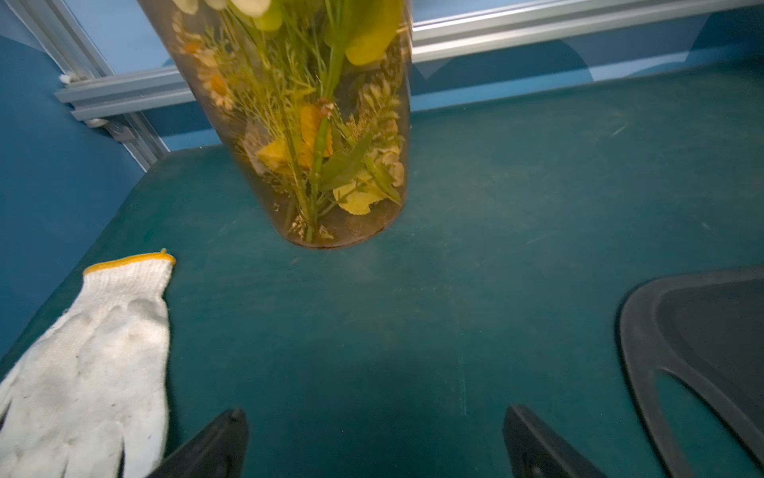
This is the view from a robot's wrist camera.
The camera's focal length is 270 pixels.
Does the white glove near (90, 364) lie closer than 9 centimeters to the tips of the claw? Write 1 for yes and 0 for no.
0

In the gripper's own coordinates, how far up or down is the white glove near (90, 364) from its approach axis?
down by 4.9 centimeters

